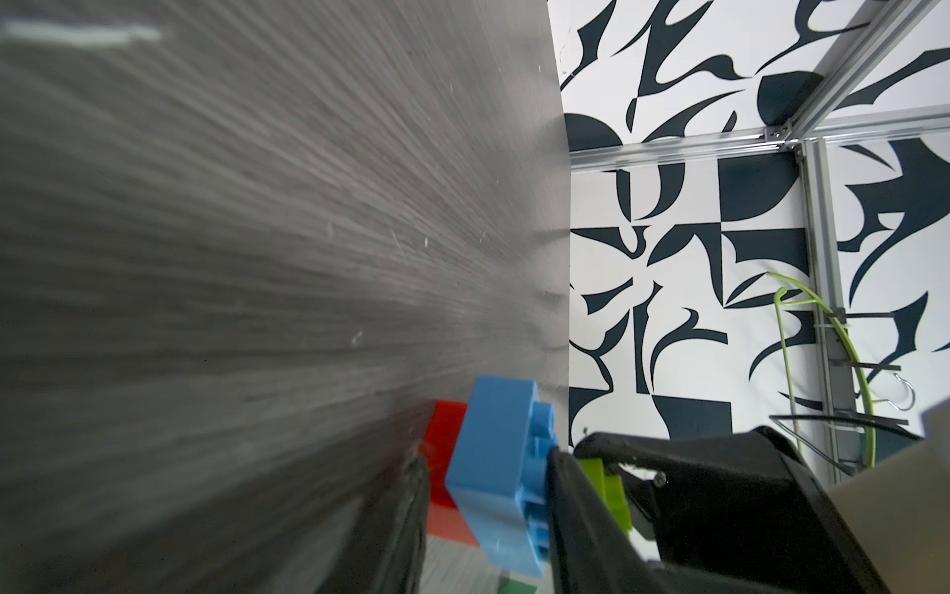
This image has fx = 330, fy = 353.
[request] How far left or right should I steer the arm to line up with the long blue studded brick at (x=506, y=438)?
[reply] That's 0.6 cm right.
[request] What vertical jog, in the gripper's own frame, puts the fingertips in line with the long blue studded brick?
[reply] That's 1.8 cm up, gripper frame.
